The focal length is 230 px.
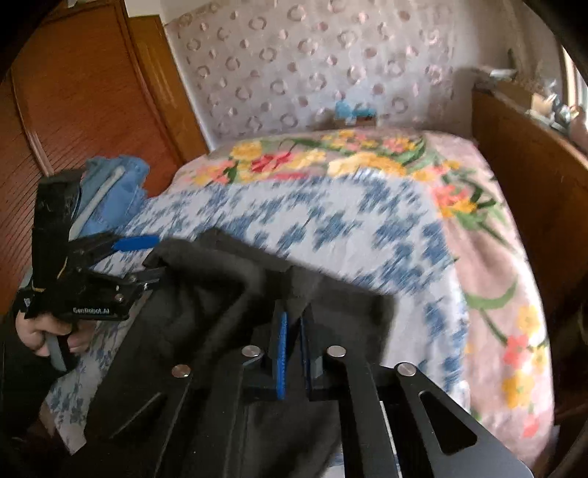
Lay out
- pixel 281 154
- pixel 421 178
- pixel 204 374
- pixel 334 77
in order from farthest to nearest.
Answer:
pixel 334 77
pixel 281 154
pixel 421 178
pixel 204 374

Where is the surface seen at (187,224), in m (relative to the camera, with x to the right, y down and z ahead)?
(-0.151, -0.040, 0.305)

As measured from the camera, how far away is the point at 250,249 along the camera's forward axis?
22.5 centimetres

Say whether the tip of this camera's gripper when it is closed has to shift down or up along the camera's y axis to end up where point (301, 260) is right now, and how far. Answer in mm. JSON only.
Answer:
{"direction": "up", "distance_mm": 29}

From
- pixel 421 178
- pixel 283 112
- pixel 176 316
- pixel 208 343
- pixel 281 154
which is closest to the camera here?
pixel 208 343

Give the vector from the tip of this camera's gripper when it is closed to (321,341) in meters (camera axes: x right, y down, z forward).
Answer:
(0.011, -0.001, -0.044)

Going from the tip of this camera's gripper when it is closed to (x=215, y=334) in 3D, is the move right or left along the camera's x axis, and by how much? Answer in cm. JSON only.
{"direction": "left", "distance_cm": 5.4}

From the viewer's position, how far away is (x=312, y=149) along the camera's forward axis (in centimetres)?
99.0

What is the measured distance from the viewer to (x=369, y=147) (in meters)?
0.90

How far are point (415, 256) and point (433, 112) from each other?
5.958 ft

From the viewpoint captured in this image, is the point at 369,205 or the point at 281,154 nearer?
the point at 369,205

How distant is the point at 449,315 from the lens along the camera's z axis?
133mm

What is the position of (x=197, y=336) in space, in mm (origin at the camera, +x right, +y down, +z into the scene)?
(-70, 63, 152)

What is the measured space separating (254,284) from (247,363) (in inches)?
3.81

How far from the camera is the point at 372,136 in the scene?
3.218 feet

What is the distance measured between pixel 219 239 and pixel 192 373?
0.634 ft

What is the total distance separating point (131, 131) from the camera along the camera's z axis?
819mm

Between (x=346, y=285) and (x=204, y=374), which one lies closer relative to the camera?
(x=204, y=374)

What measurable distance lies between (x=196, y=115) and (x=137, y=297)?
7.585ft

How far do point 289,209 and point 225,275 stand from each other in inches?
4.94

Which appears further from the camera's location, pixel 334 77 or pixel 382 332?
pixel 334 77

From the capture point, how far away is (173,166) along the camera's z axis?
3.734 ft

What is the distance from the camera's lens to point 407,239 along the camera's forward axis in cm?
19.2

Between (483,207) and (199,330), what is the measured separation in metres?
0.78

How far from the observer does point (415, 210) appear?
0.21m

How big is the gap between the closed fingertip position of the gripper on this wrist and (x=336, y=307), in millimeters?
45

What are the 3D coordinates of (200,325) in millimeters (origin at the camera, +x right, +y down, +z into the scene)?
(-69, 56, 159)
